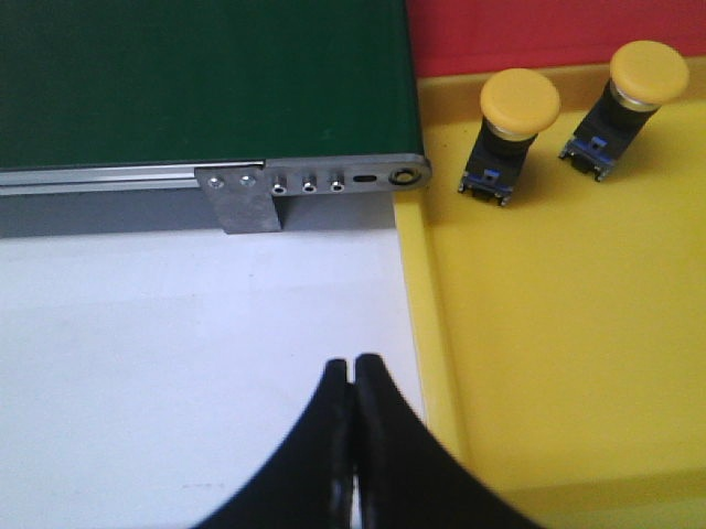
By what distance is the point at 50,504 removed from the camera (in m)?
0.267

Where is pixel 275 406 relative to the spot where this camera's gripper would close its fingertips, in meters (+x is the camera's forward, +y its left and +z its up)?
(0.168, 0.042, -0.049)

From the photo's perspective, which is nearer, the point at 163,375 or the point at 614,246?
the point at 163,375

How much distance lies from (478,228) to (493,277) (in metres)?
0.031

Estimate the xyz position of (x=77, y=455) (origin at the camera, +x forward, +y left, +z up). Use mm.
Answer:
(276, 137, -103)

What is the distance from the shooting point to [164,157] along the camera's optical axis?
0.856 feet

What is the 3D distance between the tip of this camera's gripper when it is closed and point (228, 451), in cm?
18.5

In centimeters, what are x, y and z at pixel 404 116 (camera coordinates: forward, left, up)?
(27.0, -2.7, 6.7)

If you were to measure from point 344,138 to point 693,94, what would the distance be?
244mm

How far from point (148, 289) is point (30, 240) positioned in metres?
0.080

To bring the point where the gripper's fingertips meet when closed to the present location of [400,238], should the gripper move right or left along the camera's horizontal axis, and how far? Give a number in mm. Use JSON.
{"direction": "right", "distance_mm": 24}

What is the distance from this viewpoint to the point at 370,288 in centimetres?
31.0

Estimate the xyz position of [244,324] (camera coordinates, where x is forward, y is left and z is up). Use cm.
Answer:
(30.2, 5.8, -4.0)

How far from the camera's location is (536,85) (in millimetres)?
266

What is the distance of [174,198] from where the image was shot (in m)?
0.331

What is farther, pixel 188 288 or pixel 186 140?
pixel 188 288

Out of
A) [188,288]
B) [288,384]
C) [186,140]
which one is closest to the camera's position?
[186,140]

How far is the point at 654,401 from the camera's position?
0.921 ft

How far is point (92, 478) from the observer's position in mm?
272

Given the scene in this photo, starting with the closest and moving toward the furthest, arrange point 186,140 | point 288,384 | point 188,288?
point 186,140 < point 288,384 < point 188,288

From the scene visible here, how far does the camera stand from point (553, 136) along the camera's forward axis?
1.137 ft

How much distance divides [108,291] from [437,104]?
22.5cm

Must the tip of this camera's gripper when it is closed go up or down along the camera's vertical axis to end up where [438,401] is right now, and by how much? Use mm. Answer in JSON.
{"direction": "down", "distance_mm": 38}

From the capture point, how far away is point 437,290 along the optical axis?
0.932 feet

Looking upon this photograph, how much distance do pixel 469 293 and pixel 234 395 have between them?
139mm

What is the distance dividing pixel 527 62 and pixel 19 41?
286 mm

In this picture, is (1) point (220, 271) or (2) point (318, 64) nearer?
(2) point (318, 64)
